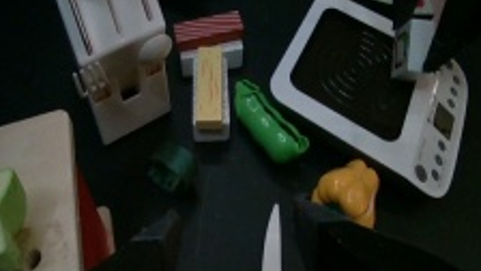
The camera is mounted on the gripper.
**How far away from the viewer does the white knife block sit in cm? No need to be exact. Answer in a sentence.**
The range from the camera to the white knife block is 28 centimeters.

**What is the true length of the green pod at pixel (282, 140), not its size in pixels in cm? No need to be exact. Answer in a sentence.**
Taking its longest dimension, the green pod at pixel (282, 140) measures about 8 centimeters.

